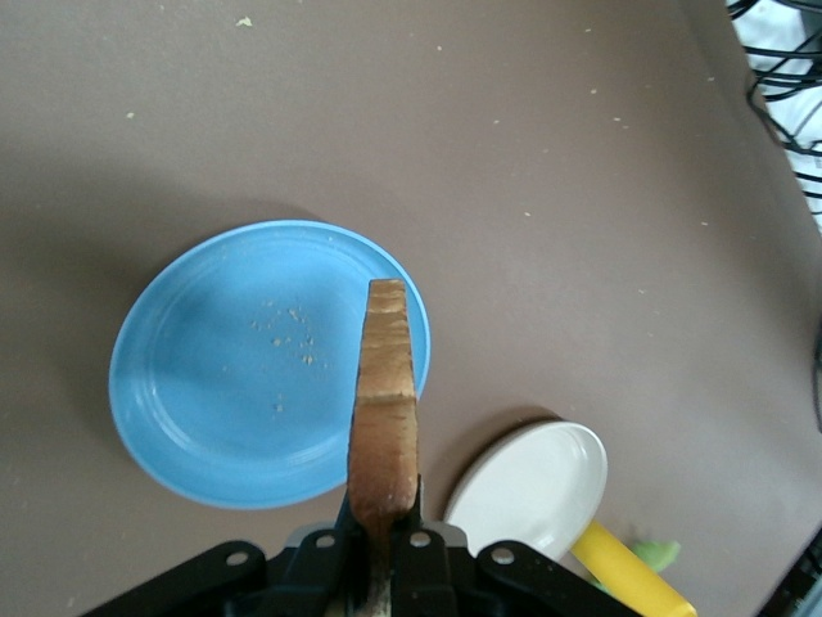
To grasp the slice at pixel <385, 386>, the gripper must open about 2 cm.
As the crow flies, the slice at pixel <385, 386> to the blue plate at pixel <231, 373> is 19 cm.
